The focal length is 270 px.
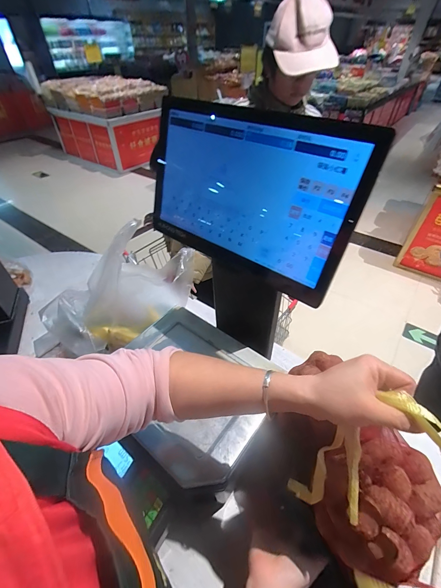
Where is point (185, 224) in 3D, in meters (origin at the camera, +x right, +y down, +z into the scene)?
(-0.067, -0.133, 0.521)

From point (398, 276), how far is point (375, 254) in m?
0.277

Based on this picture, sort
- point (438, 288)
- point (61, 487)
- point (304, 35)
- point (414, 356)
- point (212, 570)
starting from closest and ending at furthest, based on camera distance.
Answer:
1. point (61, 487)
2. point (212, 570)
3. point (304, 35)
4. point (414, 356)
5. point (438, 288)

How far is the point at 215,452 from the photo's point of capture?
476 millimetres

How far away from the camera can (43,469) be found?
20.0 cm

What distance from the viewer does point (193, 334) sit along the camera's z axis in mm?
677

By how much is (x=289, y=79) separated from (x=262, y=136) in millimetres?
571

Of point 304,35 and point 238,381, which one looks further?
point 304,35

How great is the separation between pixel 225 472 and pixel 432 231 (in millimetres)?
2181

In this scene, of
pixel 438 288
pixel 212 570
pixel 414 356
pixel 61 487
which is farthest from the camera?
pixel 438 288

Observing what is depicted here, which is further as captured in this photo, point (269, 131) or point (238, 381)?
point (269, 131)

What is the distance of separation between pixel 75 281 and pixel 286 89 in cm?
105.0

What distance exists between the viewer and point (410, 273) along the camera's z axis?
2078 millimetres

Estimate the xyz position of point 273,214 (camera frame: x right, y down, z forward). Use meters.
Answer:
(0.080, -0.119, 0.405)

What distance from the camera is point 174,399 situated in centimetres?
34.0

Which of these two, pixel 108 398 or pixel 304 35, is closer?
pixel 108 398

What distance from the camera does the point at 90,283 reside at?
0.664 metres

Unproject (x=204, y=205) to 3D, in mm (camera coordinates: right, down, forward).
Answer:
(-28, -157, 479)

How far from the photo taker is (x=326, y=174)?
13.40 inches

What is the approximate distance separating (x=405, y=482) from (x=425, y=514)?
4.4cm

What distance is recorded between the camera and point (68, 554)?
0.196m

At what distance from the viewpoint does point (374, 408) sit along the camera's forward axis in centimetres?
25.6

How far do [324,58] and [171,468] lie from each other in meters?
1.019
